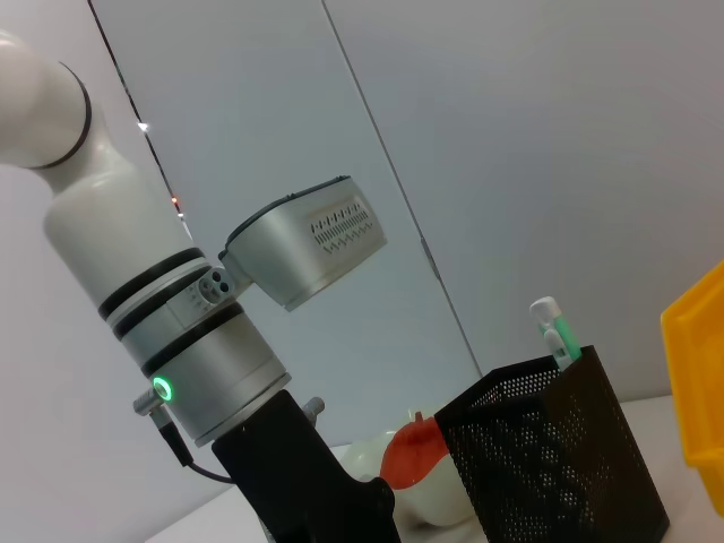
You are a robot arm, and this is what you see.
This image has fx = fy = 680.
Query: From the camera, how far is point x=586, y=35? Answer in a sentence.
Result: It's roughly 570 millimetres from the lens.
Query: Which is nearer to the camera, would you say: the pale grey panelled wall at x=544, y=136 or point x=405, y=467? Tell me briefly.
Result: Point x=405, y=467, it seems.
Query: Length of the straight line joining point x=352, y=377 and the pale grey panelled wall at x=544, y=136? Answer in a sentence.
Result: That's roughly 409 millimetres.
